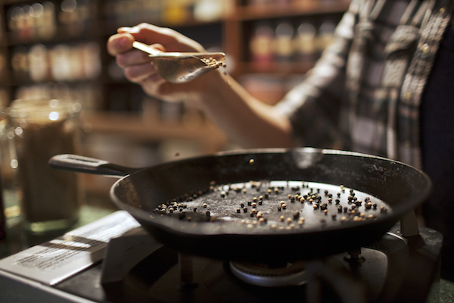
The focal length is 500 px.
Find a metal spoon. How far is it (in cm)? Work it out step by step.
Pixel: (181, 63)
Edges: (132, 45), (224, 64)
Size in pixels = sqrt((224 - 132)**2 + (64 - 45)**2) = 94 px
Physical size ~ 9.7 cm
Distance from the camera = focal length * physical size / size in pixels = 500 * 9.7 / 94 = 51.6 cm
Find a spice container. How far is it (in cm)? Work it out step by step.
Pixel: (33, 158)
Edges: (38, 99), (48, 229)
Size in pixels = sqrt((48 - 38)**2 + (229 - 99)**2) = 130 px
Physical size ~ 16.1 cm
Distance from the camera = focal length * physical size / size in pixels = 500 * 16.1 / 130 = 61.9 cm
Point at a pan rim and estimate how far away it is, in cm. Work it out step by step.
Pixel: (268, 233)
Edges: (114, 204), (430, 190)
Size in pixels = sqrt((430 - 114)**2 + (204 - 190)**2) = 316 px
Physical size ~ 23.2 cm
Distance from the camera = focal length * physical size / size in pixels = 500 * 23.2 / 316 = 36.7 cm
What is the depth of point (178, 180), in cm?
57.6
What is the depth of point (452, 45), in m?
0.670
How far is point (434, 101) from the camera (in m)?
0.683
